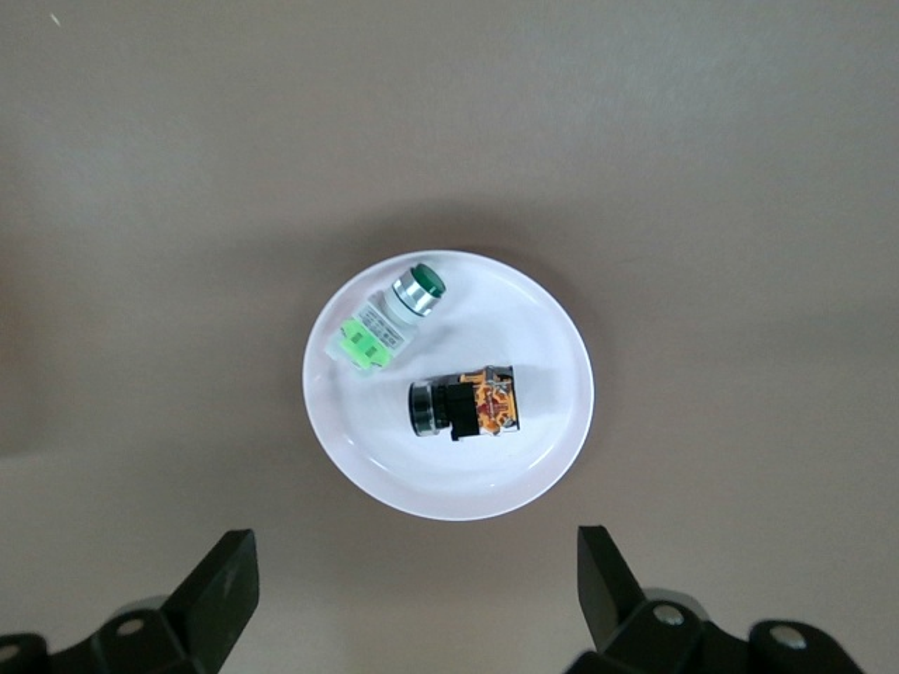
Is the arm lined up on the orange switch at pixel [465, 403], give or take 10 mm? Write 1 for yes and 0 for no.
0
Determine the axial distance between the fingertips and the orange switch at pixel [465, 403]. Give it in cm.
~16.6 cm
